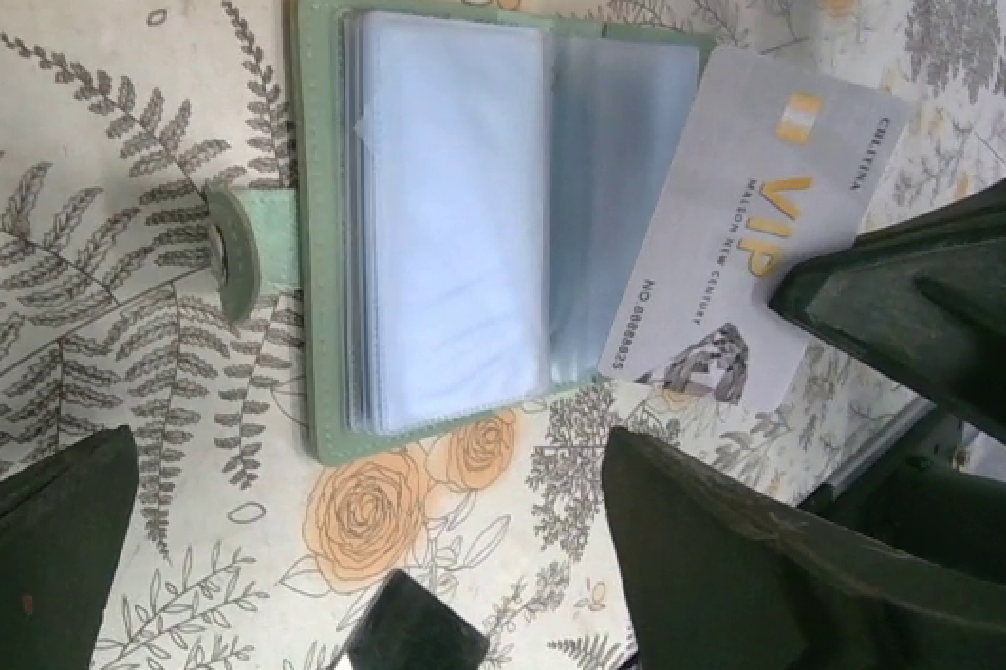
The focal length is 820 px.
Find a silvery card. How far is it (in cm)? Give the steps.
Pixel: (792, 131)
Opposite edges: (698, 394), (814, 73)
Apparent span = sqrt((814 - 698)**2 + (394 - 73)**2) = 341 px
Real span ~ 8.4 cm
Depth = focal length * real span / apparent span = 820 * 8.4 / 341 = 20.2 cm
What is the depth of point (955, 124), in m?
0.435
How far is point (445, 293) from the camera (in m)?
0.195
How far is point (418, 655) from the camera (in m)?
0.225
